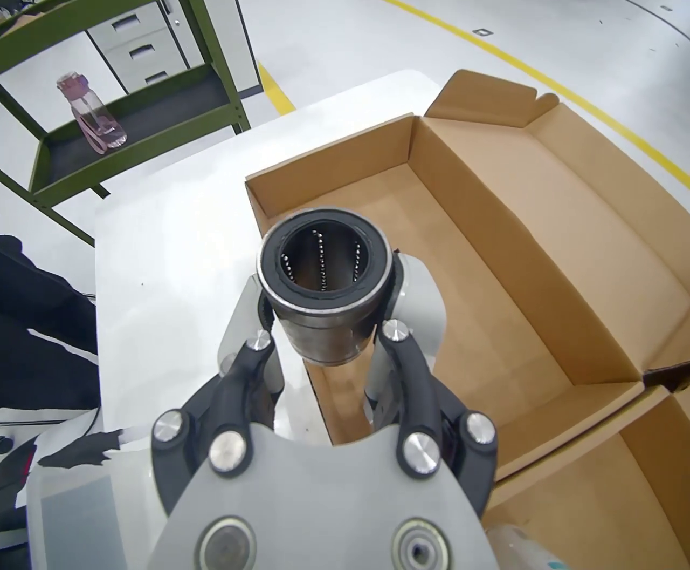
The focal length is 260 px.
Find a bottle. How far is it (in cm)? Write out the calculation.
Location: (91, 114)
Endpoints: (77, 121), (103, 103)
Span in the image = sqrt((103 - 77)^2 + (121 - 103)^2) = 32 px
Physical span: about 9.2 cm
Distance = focal length * physical span / span in the image = 260 * 9.2 / 32 = 74.8 cm
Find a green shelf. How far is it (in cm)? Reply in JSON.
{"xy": [125, 119], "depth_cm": 84.3}
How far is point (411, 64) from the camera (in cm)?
147.1
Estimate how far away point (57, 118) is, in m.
1.716
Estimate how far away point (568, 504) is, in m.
0.173
